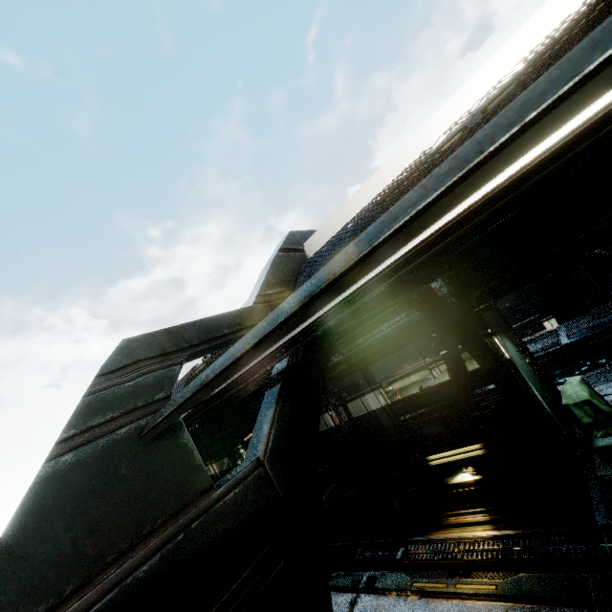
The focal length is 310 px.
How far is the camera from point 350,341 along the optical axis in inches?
316

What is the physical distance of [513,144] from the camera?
391mm

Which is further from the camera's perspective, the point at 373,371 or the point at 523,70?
the point at 373,371

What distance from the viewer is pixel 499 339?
6.18 meters

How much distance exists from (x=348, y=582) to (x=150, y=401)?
679 centimetres

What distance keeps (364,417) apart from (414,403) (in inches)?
68.2

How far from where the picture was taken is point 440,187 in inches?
18.3

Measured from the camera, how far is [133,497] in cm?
119

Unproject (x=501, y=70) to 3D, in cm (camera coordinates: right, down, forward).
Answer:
(122, -148, 192)

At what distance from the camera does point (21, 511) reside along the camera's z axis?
0.99 metres

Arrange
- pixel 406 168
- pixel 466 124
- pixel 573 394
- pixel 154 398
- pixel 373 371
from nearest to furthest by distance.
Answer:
pixel 154 398 < pixel 466 124 < pixel 406 168 < pixel 573 394 < pixel 373 371

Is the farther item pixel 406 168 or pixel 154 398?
pixel 406 168

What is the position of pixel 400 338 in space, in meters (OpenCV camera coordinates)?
(2.15, 0.75, 7.00)

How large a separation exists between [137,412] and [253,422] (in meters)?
10.3

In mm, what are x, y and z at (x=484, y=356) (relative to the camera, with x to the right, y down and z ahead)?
(3051, 859, 5234)

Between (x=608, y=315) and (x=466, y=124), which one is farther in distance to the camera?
(x=608, y=315)

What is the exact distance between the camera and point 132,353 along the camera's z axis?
1467 mm

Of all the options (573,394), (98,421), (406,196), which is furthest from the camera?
(573,394)

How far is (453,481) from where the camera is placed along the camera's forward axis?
20.5 ft

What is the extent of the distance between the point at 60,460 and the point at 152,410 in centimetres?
35

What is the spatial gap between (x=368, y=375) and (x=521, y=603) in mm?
5466

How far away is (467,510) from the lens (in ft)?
19.1

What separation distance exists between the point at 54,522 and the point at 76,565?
16 centimetres
